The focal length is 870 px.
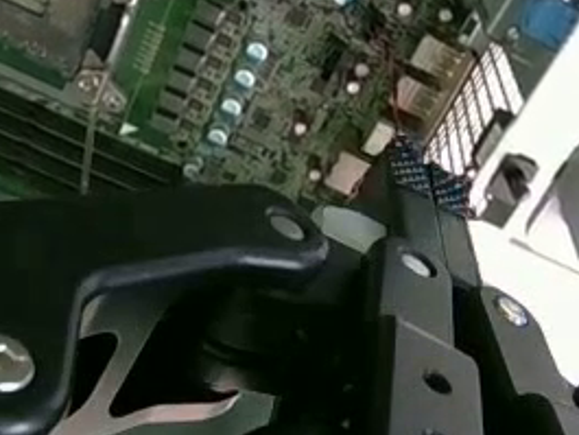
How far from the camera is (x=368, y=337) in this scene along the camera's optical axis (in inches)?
3.91

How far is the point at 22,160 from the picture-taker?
38.4 centimetres

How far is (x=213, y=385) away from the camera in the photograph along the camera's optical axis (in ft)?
0.355

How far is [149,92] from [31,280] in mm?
288

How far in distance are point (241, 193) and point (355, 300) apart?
0.021m

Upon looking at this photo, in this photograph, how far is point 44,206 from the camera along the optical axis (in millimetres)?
97

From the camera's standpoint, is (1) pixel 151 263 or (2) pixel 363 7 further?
(2) pixel 363 7

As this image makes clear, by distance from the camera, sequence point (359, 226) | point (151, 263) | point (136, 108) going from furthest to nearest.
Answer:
point (136, 108) → point (359, 226) → point (151, 263)

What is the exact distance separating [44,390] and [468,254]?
0.080m

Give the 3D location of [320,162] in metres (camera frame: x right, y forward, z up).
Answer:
(0.013, 0.372, 0.023)

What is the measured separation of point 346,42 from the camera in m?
0.348

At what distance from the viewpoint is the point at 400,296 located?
0.360ft

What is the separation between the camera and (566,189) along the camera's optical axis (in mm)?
391

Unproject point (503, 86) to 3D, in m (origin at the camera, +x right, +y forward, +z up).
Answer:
(0.066, 0.268, 0.040)

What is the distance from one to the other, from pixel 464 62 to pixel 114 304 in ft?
0.827

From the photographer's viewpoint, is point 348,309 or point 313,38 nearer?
point 348,309

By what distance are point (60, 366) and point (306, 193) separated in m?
0.307

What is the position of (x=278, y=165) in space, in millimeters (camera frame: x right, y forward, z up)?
(-4, 377, 22)

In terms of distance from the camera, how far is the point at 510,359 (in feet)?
0.363

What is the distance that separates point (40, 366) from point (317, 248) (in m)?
0.046

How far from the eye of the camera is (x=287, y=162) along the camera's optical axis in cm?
37.6

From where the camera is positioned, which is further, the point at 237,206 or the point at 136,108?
the point at 136,108

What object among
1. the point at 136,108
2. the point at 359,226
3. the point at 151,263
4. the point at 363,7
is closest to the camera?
the point at 151,263
